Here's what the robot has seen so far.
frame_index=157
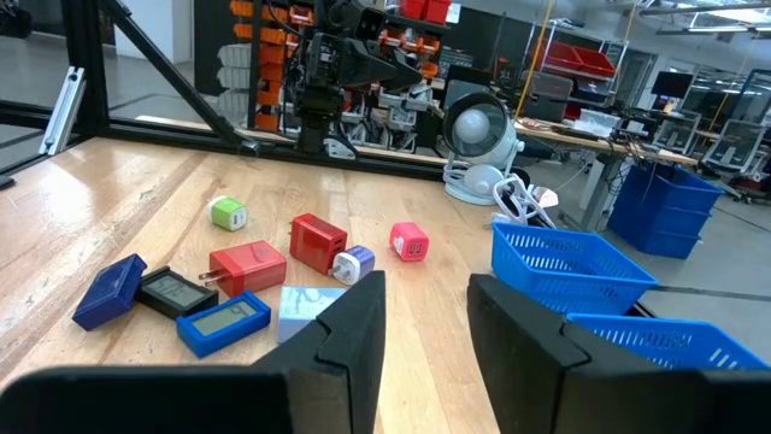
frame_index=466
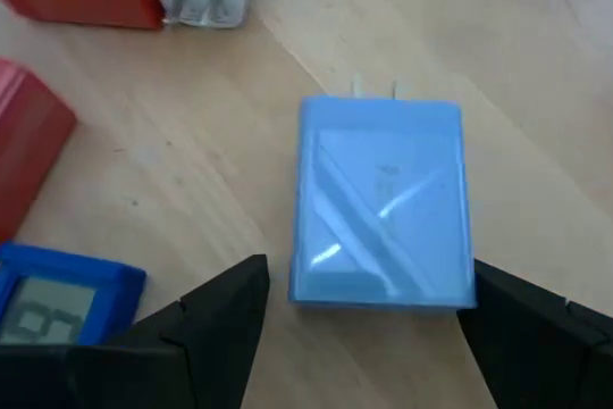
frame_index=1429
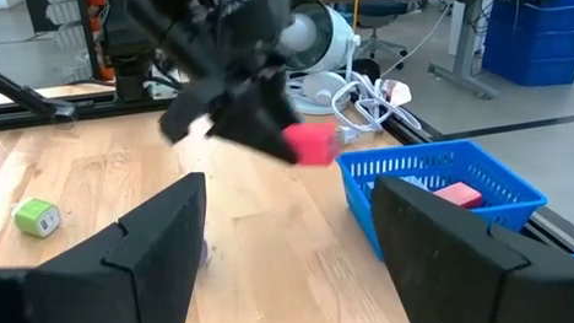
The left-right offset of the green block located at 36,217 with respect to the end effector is 22.2 centimetres to the left.
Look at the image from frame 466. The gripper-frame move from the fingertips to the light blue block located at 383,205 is 0.4 centimetres to the right, 2.5 centimetres up and 1.5 centimetres back.
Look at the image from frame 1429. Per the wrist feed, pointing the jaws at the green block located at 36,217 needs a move down.
